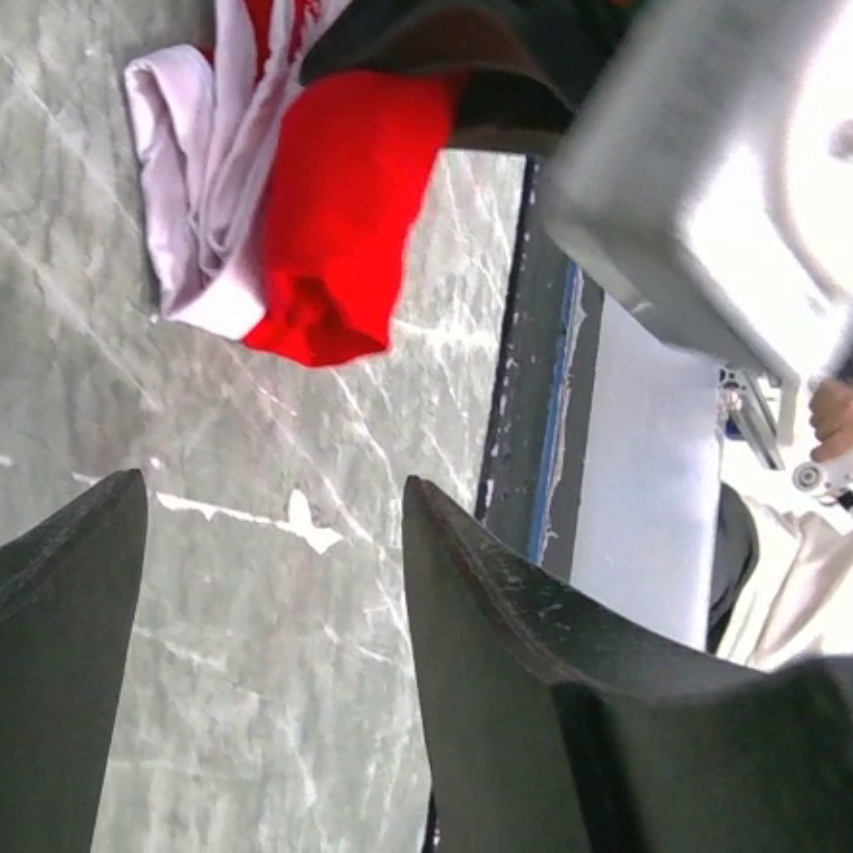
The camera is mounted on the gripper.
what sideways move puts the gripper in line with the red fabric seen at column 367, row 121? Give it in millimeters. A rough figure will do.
20 millimetres to the right.
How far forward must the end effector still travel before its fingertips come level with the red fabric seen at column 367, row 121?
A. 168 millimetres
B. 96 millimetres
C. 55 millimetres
B.
